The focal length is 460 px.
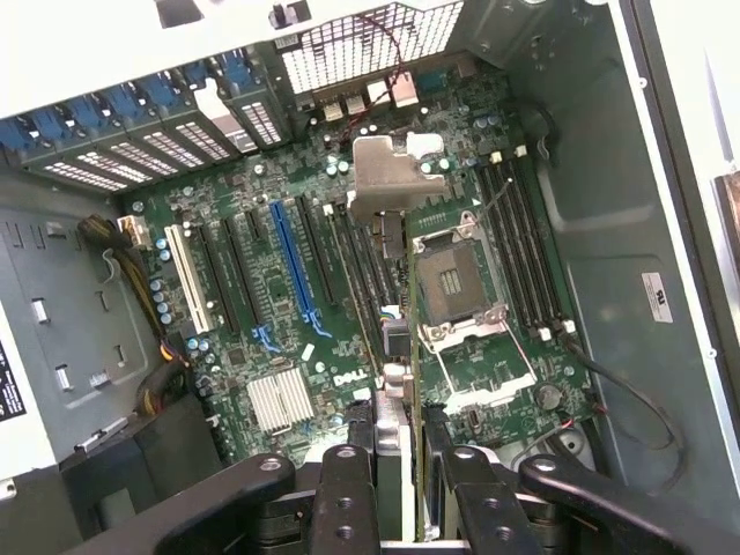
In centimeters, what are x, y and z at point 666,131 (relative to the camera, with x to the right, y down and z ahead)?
(14.5, -7.4, 21.9)

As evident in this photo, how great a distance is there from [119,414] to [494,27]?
33.1cm

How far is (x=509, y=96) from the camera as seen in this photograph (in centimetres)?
36.3

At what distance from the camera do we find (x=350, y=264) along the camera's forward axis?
36.0 cm

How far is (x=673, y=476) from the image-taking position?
0.934 ft

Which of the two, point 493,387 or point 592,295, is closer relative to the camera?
point 592,295

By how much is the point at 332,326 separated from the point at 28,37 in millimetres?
340

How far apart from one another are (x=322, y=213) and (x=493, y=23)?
17.4 centimetres

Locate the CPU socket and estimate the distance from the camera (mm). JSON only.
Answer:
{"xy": [461, 278], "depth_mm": 365}

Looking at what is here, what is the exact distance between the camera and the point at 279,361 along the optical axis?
1.191ft

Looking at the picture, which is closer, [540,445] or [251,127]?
[251,127]

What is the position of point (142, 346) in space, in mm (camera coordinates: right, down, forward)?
(-168, 47, 336)

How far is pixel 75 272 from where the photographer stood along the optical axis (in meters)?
0.284

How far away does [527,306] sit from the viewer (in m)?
0.367

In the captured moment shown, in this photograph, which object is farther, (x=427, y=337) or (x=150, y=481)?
(x=427, y=337)

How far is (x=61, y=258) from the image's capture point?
0.273 m

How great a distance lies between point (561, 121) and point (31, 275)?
33.9cm

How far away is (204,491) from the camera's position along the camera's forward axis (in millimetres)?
91
